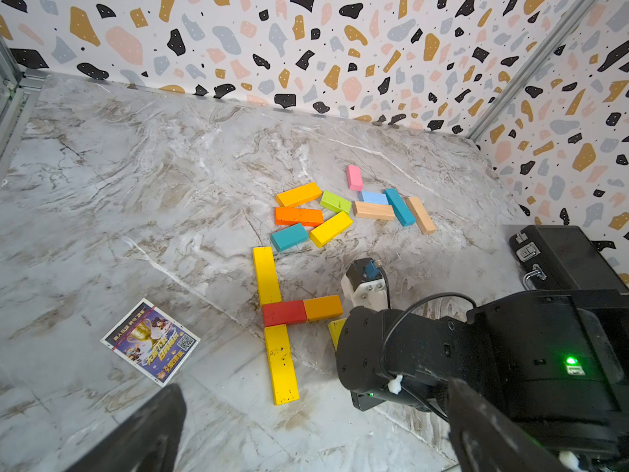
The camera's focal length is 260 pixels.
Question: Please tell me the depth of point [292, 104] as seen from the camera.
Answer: 0.686 m

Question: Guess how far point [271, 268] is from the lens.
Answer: 0.405 m

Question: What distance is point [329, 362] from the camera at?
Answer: 0.370 m

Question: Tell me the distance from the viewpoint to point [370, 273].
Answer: 0.303 m

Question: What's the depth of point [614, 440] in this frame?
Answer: 0.122 m

